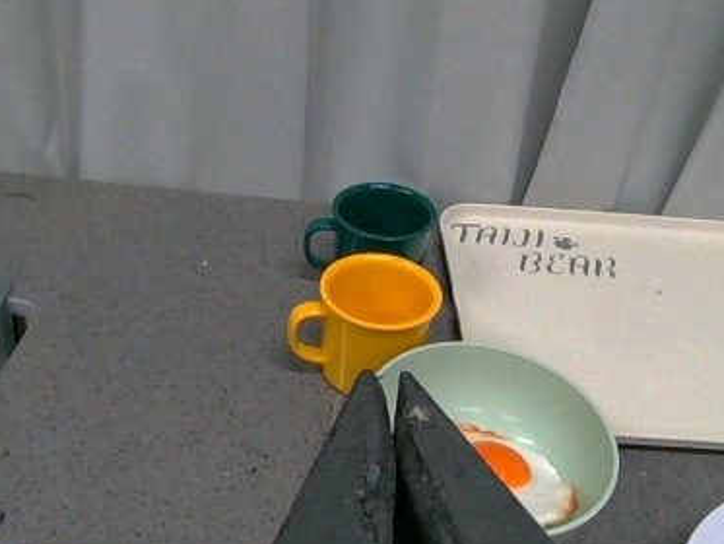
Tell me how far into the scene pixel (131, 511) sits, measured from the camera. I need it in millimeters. 404 millimeters.
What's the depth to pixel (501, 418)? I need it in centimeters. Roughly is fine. 46 centimeters.
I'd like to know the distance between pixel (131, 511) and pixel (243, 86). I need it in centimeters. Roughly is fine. 36 centimeters.
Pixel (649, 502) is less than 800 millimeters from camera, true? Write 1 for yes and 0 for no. 1
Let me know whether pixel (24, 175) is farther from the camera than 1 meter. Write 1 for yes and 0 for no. 0
